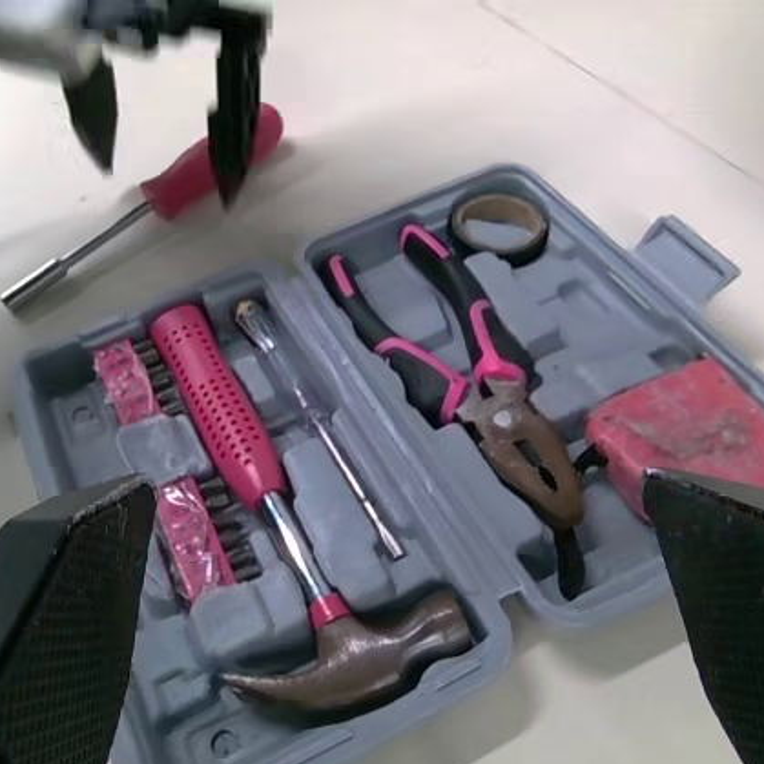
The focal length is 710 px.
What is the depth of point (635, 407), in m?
0.25
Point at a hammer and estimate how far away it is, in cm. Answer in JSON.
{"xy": [365, 664], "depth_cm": 21.4}
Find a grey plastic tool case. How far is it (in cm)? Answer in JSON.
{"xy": [609, 318], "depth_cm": 28.6}
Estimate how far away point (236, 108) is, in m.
0.30
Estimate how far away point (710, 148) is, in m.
0.35
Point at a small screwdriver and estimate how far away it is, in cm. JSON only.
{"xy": [183, 183], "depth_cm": 35.9}
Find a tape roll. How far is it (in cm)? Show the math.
Location: (500, 223)
Edge pixels: (451, 217), (546, 237)
Apparent size = √((546 - 451)² + (237 - 217)²) = 97 px
Actual size ≈ 4.3 cm
Depth = focal length · actual size / apparent size = 710 · 4.3 / 97 = 31.5 cm
